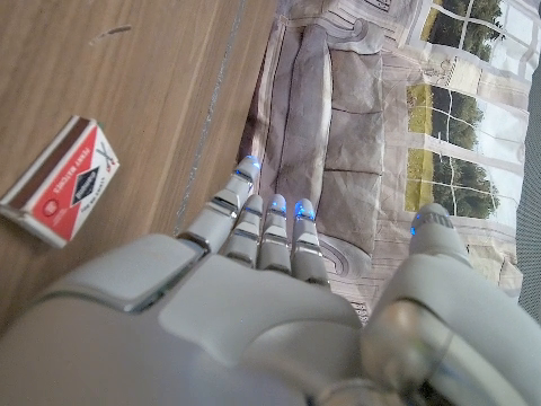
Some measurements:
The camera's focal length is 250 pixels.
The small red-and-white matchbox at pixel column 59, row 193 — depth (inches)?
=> It's about 5.4 in away.
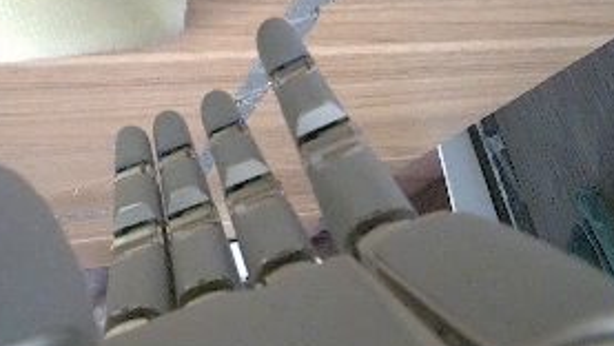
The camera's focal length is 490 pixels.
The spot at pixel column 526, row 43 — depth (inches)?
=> It's about 12.9 in away.
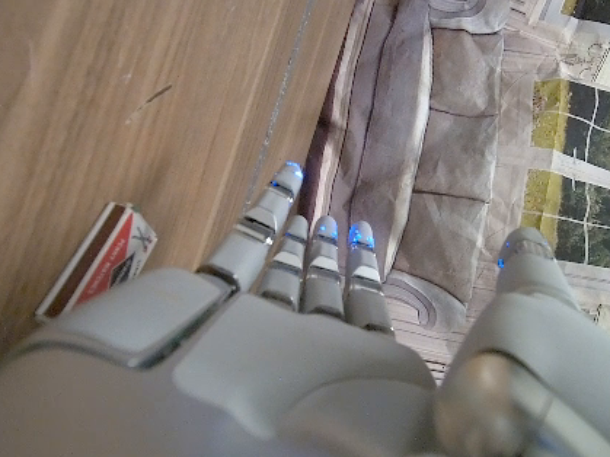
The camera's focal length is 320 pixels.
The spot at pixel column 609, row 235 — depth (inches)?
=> It's about 20.5 in away.
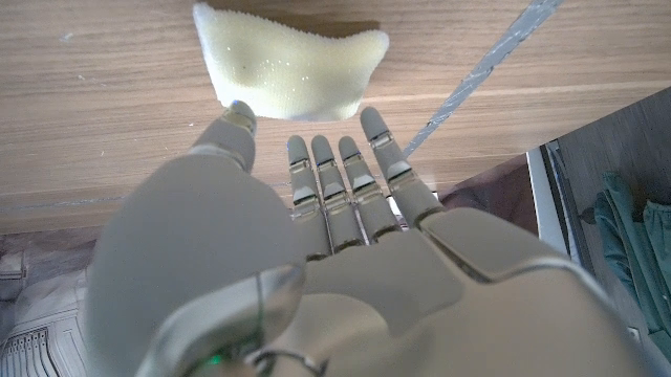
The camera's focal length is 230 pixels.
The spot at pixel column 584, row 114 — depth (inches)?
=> It's about 10.6 in away.
